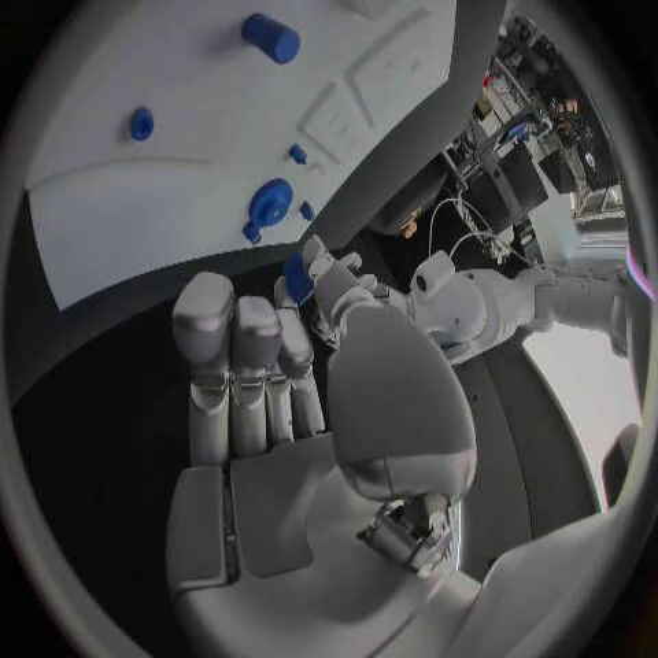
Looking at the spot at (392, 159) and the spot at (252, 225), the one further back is the spot at (392, 159).
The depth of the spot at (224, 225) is eighteen centimetres.
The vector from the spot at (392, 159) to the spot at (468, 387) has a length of two hundred sixty centimetres.
